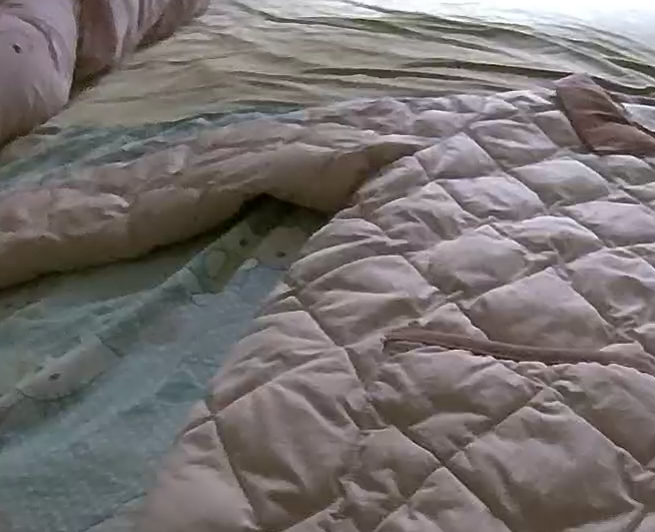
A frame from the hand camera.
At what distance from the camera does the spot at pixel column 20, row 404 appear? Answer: 13.3 in
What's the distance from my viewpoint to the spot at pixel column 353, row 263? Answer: 14.1 in
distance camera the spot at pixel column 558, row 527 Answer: 7.7 in
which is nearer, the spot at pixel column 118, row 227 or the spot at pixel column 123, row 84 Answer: the spot at pixel column 118, row 227
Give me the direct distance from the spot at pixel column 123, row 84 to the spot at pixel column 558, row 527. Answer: 35.2 in
